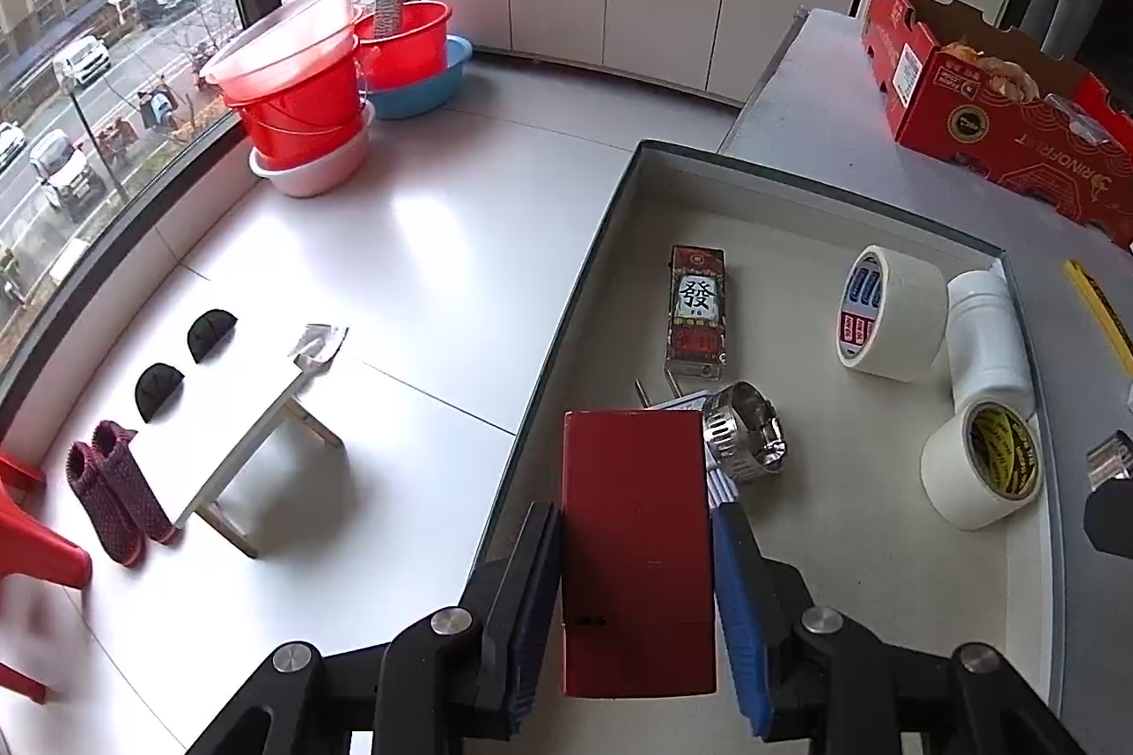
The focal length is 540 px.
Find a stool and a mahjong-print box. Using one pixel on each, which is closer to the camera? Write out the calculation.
Stool: at (253, 435), depth ≈ 56.3 cm
Mahjong-print box: at (697, 311), depth ≈ 22.0 cm
Compare the depths: 22.0 < 56.3
Closer to the camera: mahjong-print box
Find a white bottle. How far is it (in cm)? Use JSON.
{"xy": [988, 338], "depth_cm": 19.9}
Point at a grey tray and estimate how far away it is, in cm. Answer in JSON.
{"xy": [858, 575], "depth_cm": 17.8}
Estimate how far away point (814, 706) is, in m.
0.065
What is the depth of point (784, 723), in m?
0.064
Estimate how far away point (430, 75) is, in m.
1.154
